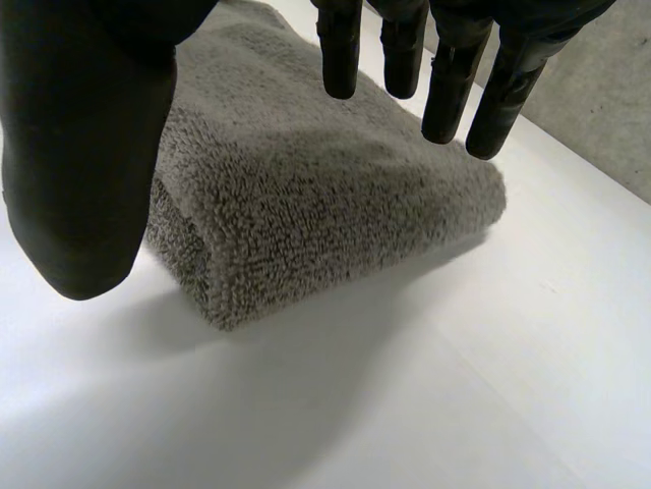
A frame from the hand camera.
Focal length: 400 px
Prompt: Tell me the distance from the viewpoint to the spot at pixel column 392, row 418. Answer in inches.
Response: 8.3

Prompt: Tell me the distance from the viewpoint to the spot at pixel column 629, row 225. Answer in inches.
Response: 17.9

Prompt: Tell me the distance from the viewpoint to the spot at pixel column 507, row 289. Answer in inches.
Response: 11.9

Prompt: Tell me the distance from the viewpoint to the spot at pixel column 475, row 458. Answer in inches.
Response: 8.3

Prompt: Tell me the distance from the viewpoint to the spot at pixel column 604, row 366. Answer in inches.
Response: 11.1

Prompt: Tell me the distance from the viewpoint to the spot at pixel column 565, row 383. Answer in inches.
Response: 10.3

